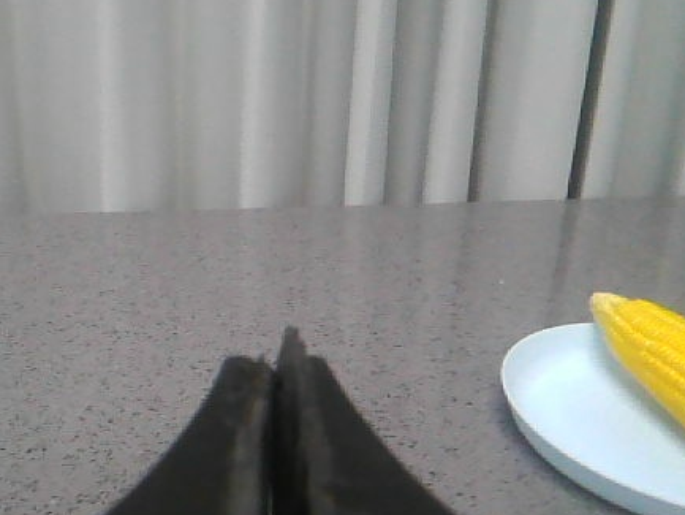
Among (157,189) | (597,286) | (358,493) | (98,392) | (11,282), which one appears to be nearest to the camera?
(358,493)

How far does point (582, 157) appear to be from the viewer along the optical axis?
2.841 ft

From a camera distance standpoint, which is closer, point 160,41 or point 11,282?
point 11,282

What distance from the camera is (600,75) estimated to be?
829 mm

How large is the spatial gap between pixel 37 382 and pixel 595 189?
643 millimetres

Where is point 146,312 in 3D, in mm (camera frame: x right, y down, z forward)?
(-138, 39, 540)

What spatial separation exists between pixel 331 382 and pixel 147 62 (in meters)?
0.649

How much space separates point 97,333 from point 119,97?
10.98 inches

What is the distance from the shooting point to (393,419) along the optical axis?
43.5cm

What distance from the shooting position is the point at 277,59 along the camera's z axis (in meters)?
0.728

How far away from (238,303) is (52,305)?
13.2 cm

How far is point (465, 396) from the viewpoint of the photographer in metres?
0.461

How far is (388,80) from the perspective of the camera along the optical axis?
763 millimetres

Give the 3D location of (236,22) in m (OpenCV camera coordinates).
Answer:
(-0.099, -0.218, 0.712)

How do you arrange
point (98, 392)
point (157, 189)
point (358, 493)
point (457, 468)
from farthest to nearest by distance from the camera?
point (157, 189) > point (98, 392) > point (457, 468) > point (358, 493)

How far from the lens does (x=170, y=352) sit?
48.9 cm

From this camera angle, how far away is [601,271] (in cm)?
66.5

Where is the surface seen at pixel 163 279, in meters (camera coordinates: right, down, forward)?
(-0.139, 0.017, 0.594)

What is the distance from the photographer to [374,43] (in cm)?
73.9

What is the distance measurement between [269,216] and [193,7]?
0.207 metres

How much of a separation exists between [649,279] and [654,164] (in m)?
0.281

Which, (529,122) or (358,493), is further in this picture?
(529,122)

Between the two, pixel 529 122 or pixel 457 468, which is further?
pixel 529 122
